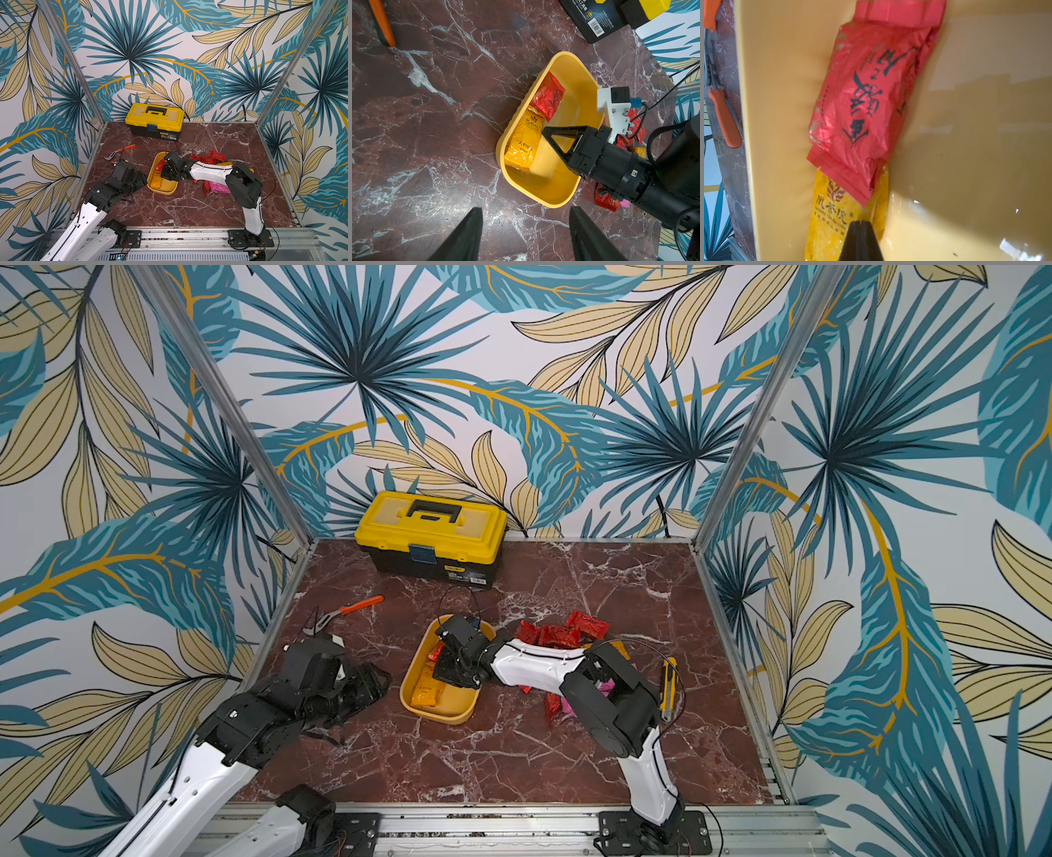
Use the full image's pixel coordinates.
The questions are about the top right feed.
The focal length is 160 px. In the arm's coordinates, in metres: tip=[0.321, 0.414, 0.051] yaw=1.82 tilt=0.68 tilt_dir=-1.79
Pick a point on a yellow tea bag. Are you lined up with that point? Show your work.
Yellow tea bag: pixel (829, 220)
Going straight down, the gripper lands at: (877, 211)
Offset right in the image ≈ -0.024 m
Offset up in the image ≈ -0.004 m
Image right, in the arm's axes = (cos(yaw), sin(yaw)) = (cos(1.82), sin(1.82)) = (-0.247, 0.969)
Image up, in the arm's axes = (-sin(yaw), cos(yaw)) = (-0.969, -0.247)
Move = offset right × image right + offset up × image up = -0.024 × (-0.247, 0.969) + (-0.004) × (-0.969, -0.247) = (0.010, -0.022) m
Target = tip + move = (0.321, 0.414) + (0.010, -0.022) = (0.331, 0.392) m
Length of the move = √(0.010² + (-0.022)²) = 0.024 m
Lined up (within 0.02 m)? 0.024 ≥ 0.02, so no
